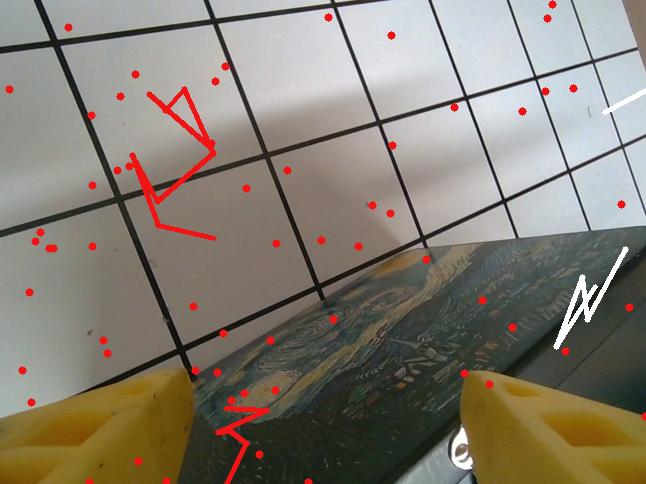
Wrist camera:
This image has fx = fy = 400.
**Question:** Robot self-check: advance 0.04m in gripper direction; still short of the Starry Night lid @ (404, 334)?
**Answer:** yes

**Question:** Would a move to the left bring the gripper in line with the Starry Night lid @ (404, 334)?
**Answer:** no

